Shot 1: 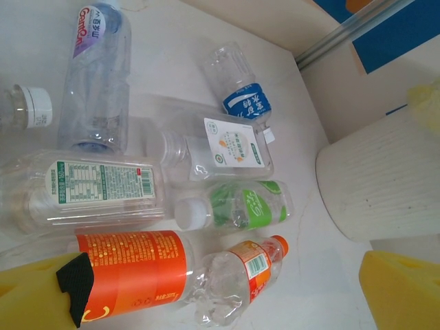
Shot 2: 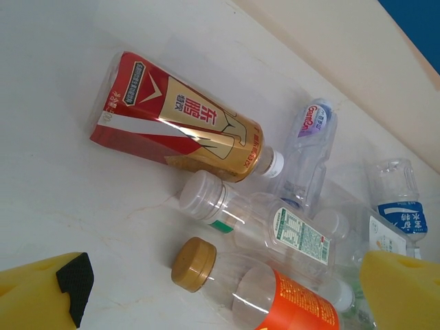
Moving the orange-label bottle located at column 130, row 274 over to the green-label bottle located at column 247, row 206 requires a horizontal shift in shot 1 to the right.
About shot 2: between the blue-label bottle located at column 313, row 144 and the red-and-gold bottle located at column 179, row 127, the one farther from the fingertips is the blue-label bottle.
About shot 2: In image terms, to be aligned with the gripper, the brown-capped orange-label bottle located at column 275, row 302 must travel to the left.
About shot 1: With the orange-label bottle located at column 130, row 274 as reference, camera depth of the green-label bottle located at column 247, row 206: farther.
